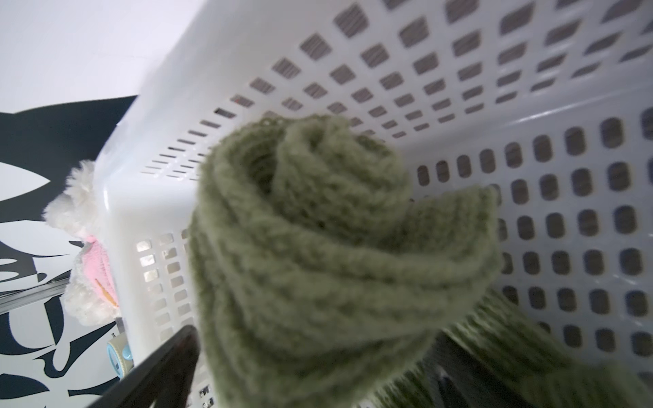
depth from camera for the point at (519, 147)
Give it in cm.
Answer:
9.7 centimetres
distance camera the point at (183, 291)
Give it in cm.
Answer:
17.1 centimetres
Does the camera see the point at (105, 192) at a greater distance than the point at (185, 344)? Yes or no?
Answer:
Yes
